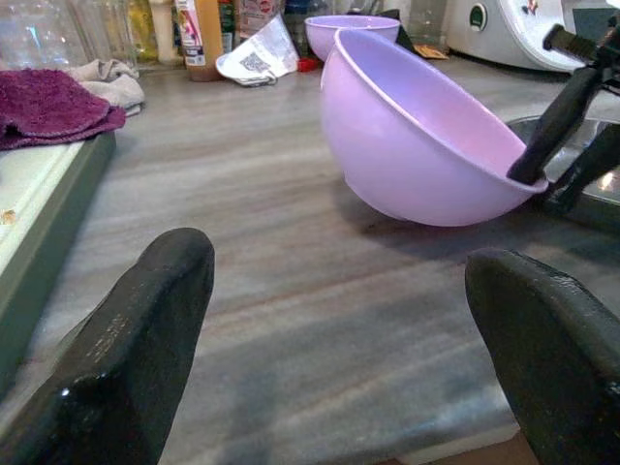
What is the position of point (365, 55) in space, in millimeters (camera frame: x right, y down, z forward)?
(34, -110, 246)

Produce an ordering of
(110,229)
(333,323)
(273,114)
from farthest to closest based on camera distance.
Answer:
(273,114), (110,229), (333,323)

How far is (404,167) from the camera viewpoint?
0.174 m

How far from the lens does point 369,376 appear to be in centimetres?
15.3

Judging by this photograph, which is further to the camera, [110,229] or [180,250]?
[110,229]

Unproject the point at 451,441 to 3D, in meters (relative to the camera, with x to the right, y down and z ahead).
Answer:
(0.051, 0.076, 0.140)

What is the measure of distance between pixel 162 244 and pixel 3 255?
14.5cm

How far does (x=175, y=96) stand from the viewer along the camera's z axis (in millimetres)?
467

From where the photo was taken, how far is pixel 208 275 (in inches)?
3.82

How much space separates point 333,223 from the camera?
0.241m

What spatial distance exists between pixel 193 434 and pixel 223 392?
0.057 feet

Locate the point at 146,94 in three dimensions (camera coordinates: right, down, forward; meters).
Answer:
(-0.200, -0.165, 0.474)

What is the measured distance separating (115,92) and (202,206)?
232 millimetres

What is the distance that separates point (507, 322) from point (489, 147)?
0.192m

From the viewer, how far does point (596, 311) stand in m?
0.065

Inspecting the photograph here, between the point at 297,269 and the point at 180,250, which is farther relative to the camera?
the point at 297,269

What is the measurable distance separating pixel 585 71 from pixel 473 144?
7.1 centimetres

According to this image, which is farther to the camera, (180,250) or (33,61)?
(33,61)

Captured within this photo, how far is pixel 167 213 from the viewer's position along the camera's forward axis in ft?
0.823

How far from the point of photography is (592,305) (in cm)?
6.6

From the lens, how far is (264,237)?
0.749 ft

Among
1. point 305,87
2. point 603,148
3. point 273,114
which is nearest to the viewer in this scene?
point 603,148

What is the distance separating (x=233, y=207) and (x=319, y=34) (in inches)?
15.18
